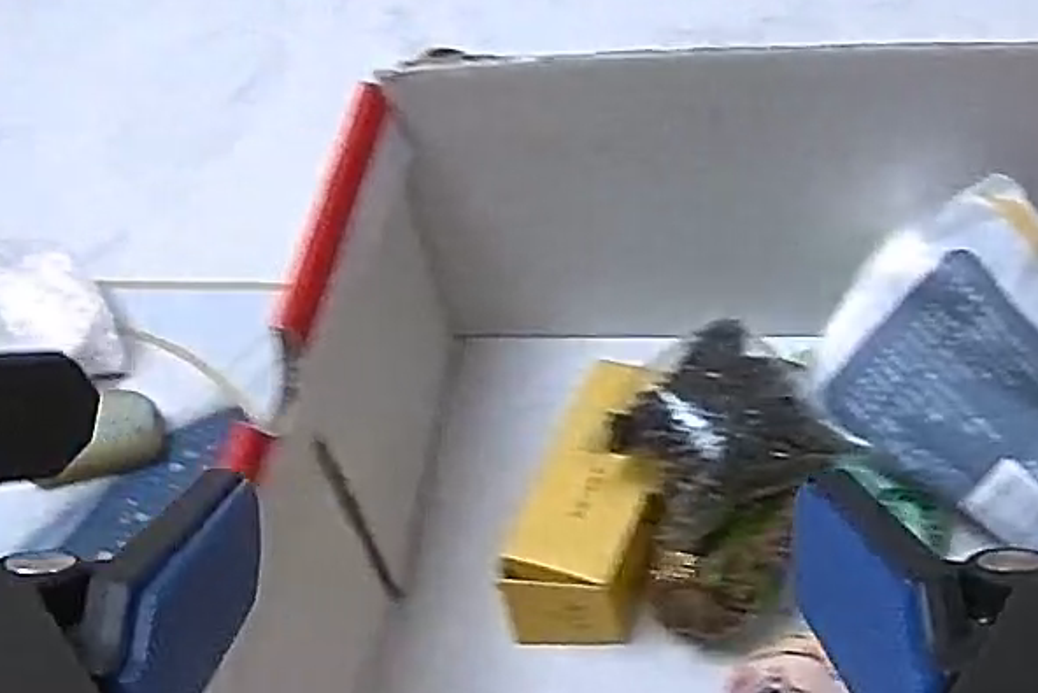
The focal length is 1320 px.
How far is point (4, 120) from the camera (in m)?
0.571
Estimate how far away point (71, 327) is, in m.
0.435
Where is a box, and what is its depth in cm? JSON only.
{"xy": [516, 220], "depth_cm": 38.7}
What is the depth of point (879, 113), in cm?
34.3
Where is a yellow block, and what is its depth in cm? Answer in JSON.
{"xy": [574, 560], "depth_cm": 32.3}
